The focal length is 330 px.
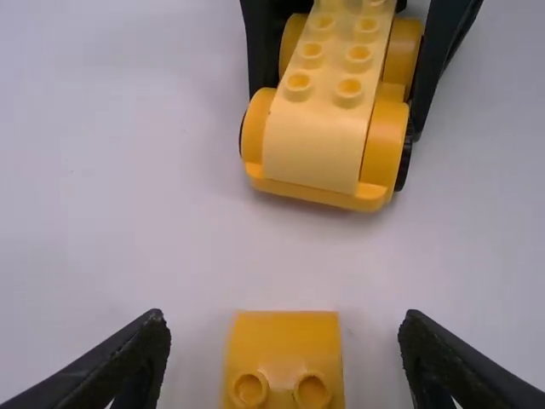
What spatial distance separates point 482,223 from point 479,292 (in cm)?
2.7

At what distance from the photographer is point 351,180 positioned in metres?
0.110

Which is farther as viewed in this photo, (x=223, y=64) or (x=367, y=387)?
(x=223, y=64)

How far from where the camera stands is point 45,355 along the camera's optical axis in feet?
0.386

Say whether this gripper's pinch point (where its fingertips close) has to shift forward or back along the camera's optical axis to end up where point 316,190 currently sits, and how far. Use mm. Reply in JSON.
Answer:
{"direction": "forward", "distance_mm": 24}

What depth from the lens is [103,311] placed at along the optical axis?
0.124 m

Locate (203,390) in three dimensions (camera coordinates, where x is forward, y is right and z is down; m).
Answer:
(0.107, -0.025, 0.059)

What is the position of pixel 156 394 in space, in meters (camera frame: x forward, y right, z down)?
(0.083, -0.031, 0.047)

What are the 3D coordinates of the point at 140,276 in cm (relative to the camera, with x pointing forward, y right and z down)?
(12.9, -5.4, 2.7)

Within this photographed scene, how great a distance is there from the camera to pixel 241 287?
0.122 metres

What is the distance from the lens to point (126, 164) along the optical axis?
0.157m

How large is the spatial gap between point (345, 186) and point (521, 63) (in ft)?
0.407

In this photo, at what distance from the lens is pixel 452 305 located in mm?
111

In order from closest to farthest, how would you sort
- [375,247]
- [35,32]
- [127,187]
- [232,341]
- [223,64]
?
[232,341] → [375,247] → [127,187] → [223,64] → [35,32]

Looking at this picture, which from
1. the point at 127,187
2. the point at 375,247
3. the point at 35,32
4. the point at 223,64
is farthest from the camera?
the point at 35,32

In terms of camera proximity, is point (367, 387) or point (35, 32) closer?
point (367, 387)

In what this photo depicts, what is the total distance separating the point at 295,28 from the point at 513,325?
0.451 feet

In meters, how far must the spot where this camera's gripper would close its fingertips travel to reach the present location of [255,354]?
0.010

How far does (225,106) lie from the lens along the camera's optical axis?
0.169 meters

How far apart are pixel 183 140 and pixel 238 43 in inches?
2.89

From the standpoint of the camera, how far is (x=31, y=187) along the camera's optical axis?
157mm

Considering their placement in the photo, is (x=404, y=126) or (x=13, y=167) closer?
(x=404, y=126)

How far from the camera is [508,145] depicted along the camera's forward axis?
5.47 inches

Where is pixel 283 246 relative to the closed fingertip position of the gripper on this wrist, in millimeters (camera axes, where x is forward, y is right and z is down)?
(33, 1, -19)

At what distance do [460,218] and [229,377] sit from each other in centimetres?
9.9

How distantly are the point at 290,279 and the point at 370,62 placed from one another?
0.266 ft

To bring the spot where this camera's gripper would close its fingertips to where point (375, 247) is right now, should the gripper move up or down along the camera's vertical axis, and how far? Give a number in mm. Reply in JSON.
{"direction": "up", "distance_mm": 20}
